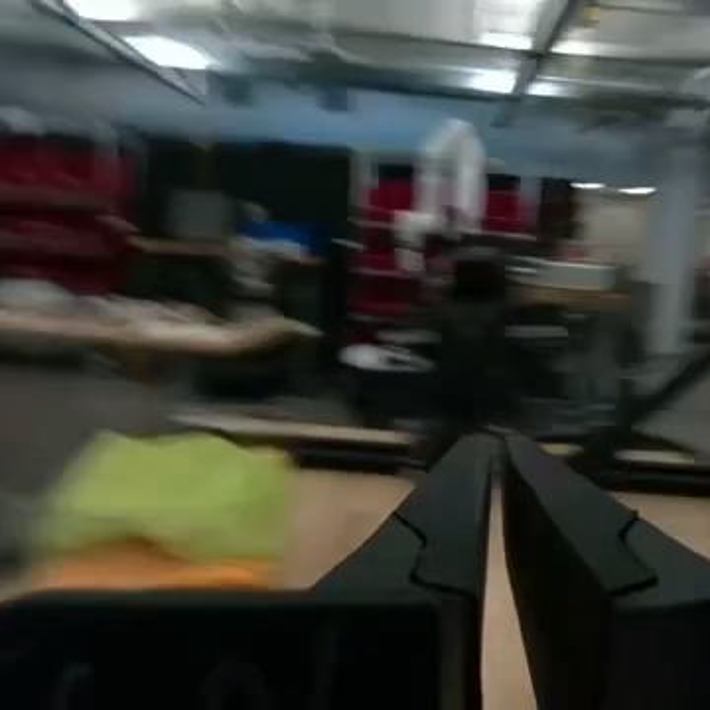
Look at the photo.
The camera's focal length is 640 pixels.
[request] State the distance between the gripper fingertips and the green cloth seen at <186, 492>.
[reply] 16.5 in
